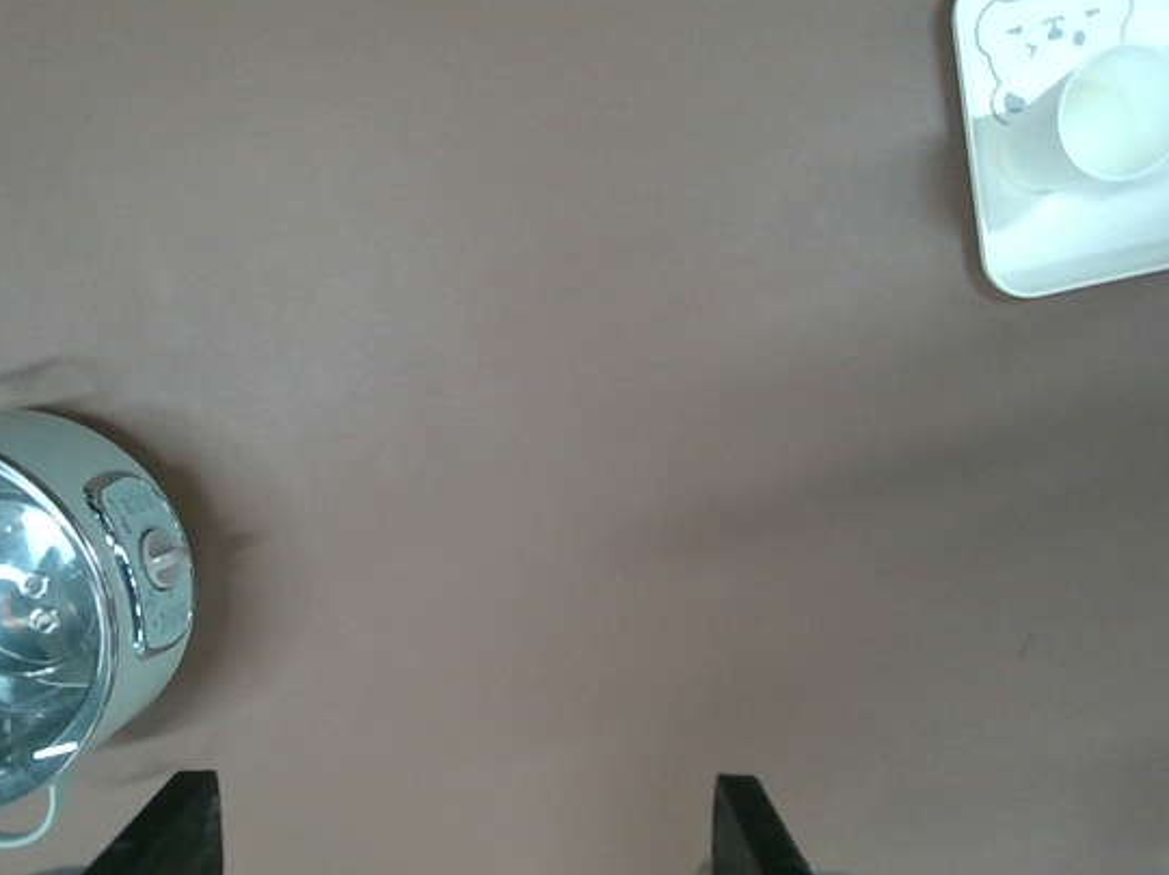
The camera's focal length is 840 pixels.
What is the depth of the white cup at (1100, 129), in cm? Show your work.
Physical size ≈ 7.6 cm
Edges: (1066, 79), (1135, 178)
Size in pixels = √((1135 - 1066)² + (178 - 79)²) = 121 px
Depth = focal length · physical size / size in pixels = 840 · 7.6 / 121 = 52.8 cm
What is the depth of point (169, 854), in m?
0.130
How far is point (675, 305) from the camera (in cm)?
59.3
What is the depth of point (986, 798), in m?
0.645
